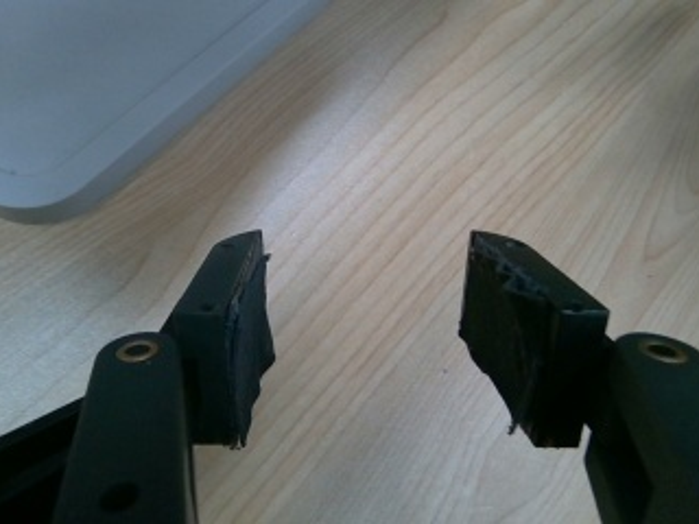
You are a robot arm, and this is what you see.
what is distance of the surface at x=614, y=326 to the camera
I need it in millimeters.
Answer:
183 mm
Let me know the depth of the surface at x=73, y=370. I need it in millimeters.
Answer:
124 mm
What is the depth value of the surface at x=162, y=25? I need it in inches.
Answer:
5.9 in
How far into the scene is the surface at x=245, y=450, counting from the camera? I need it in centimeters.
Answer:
13.2 cm
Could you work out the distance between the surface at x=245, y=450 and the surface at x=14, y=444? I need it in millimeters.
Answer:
79 mm
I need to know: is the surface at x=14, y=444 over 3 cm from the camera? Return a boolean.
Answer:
true
